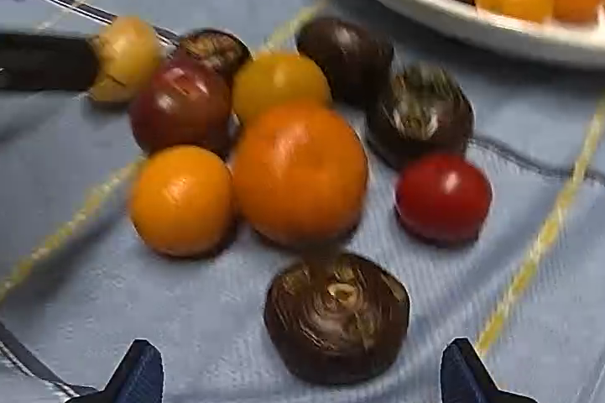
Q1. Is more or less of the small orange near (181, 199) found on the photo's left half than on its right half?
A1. more

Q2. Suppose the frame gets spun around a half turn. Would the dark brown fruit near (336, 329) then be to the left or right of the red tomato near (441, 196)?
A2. right

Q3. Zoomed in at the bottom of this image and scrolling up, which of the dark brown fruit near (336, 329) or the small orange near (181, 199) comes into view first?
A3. the dark brown fruit

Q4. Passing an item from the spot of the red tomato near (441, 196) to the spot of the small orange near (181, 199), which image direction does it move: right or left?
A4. left

